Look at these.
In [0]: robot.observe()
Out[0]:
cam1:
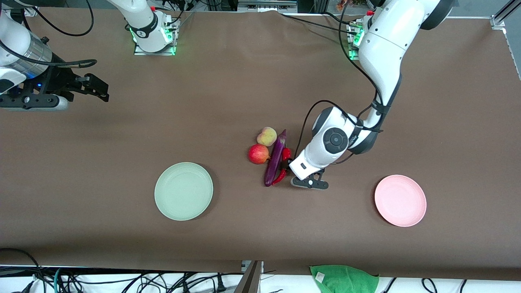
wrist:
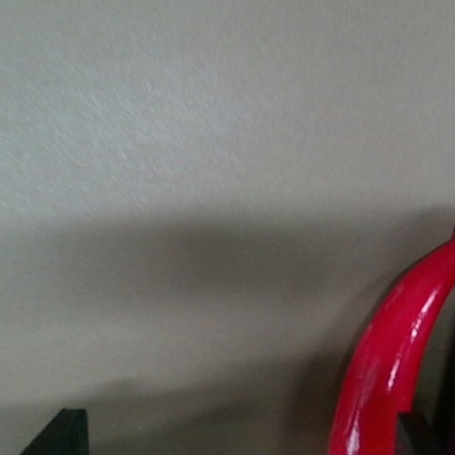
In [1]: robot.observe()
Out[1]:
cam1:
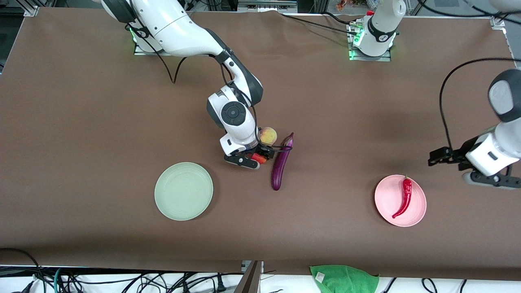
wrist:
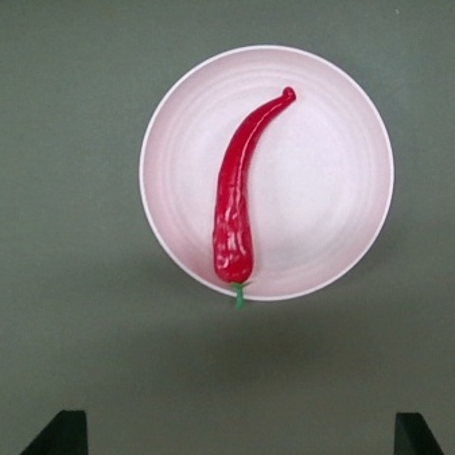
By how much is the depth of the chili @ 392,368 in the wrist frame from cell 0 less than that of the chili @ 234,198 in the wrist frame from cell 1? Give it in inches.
9 inches
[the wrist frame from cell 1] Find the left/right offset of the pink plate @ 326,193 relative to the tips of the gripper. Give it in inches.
2 inches to the right
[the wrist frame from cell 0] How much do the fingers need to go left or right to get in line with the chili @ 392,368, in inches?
2 inches to the right
